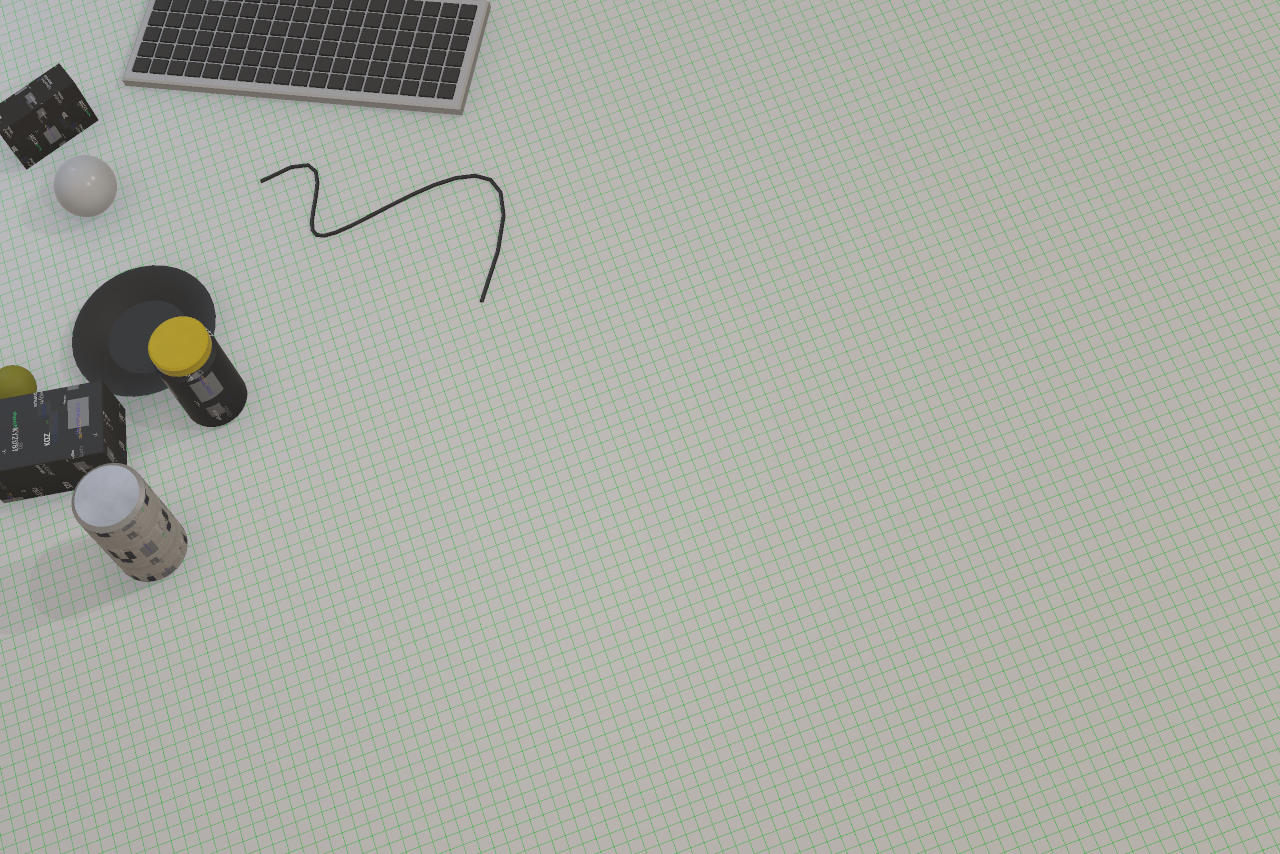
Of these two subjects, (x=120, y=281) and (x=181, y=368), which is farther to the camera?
(x=120, y=281)

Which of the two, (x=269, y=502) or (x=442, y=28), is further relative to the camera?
(x=442, y=28)

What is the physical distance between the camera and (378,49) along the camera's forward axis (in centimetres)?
220.9

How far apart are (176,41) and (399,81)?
24.7 cm

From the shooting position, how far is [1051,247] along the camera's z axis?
6.647ft

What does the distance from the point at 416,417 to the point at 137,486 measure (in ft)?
0.882

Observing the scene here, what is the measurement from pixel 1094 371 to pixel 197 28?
0.968 meters

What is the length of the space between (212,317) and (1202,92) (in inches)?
37.56

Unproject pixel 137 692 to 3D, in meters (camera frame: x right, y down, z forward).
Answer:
(-0.444, 0.235, 1.961)

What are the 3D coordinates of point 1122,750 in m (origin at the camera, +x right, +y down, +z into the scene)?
(0.395, 0.265, 1.816)

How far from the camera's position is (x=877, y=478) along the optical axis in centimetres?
195.1

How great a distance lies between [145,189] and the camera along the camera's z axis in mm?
2195

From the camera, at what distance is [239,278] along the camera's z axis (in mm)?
2135

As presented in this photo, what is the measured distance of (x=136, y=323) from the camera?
212.4 cm

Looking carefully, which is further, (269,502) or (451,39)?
(451,39)

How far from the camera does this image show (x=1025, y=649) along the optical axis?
1864mm

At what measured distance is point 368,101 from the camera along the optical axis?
218.9 cm
